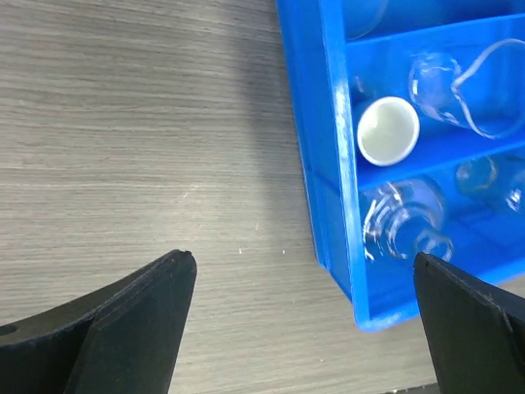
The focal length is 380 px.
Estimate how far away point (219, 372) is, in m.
0.325
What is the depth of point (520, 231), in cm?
30.9
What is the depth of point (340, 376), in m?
0.377
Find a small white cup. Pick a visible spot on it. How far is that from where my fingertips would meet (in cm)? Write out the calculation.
Where the fingertips would meet: pixel (303, 260), depth ≈ 14.9 cm
Small white cup: pixel (387, 121), depth ≈ 25.3 cm
Ahead = object depth − fingertip depth = 25.3 − 14.9 = 10.4 cm
Right of the fingertips ≈ 5.3 cm
Down from the fingertips ≈ -7.9 cm
Distance = √(ahead² + right² + down²) = √(10.4² + 5.3² + (-7.9)²) = 14.1 cm
